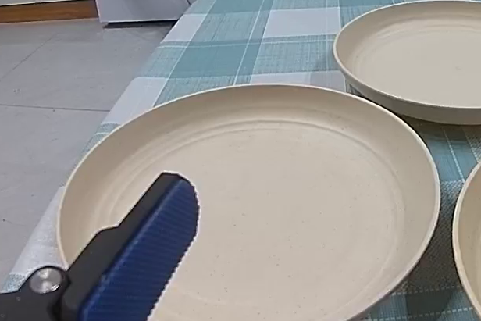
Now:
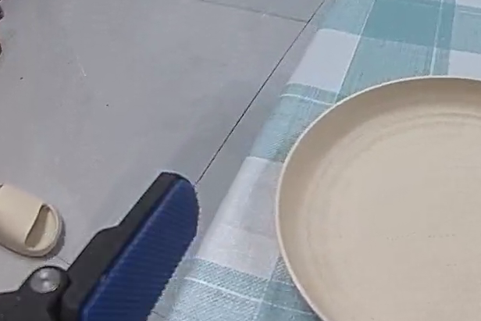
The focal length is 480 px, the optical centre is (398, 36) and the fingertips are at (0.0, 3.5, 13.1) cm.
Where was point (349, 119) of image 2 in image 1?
[135, 139]
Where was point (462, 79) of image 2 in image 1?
[245, 87]
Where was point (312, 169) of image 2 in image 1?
[103, 186]
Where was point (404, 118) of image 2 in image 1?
[193, 132]
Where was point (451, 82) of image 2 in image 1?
[233, 92]
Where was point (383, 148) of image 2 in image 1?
[172, 161]
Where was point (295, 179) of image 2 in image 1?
[85, 194]
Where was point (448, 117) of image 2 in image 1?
[237, 126]
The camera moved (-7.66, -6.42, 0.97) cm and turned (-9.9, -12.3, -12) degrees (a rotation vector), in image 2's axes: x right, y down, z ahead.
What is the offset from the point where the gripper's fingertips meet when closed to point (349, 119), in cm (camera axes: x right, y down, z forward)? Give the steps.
Same point in image 1: (135, 139)
Lens distortion: significant, but it mostly cancels in the depth
Without the rotation = (135, 139) rotated by (9.9, 12.3, 12) degrees = (253, 9)
Disparity in y = 9 - 119 = -110 px
Pixels from centre = 9 - 36 = -27 px
Depth = (focal length × move down - pixels from centre × move ahead) / disparity = (480 × (-6.42) - (-27) × 0.97) / (-110) = (-3081.6 - (-26.19)) / (-110) = -3055.41 / (-110) = 27.8 cm
Right of the camera = (x - centre x) × depth / focal length = (349 - 398) × 27.8 / 480 = -2.8 cm
Down from the camera = (y - centre y) × depth / focal length = (119 - 36) × 27.8 / 480 = 4.8 cm
From the fingertips = (right, down, depth) - fingertips = (-2.8, 4.8, 27.8) - (0.0, 3.5, 13.1) = (-2.8, 1.3, 14.7) cm
Would the fingertips close on that exact spot? no
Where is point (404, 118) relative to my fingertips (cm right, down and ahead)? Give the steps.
Same point in image 1: (193, 132)
Lens distortion: significant, but it mostly cancels in the depth
Without the rotation = (193, 132) rotated by (9.9, 12.3, 12) degrees = (302, 14)
Disparity in y = 14 - 118 = -104 px
Pixels from centre = 14 - 36 = -22 px
Depth = (focal length × move down - pixels from centre × move ahead) / disparity = (480 × (-6.42) - (-22) × 0.97) / (-104) = (-3081.6 - (-21.34)) / (-104) = -3060.26 / (-104) = 29.4 cm
Right of the camera = (x - centre x) × depth / focal length = (404 - 398) × 29.4 / 480 = 0.4 cm
Down from the camera = (y - centre y) × depth / focal length = (118 - 36) × 29.4 / 480 = 5.0 cm
From the fingertips = (right, down, depth) - fingertips = (0.4, 5.0, 29.4) - (0.0, 3.5, 13.1) = (0.4, 1.5, 16.3) cm
Would the fingertips close on that exact spot? no
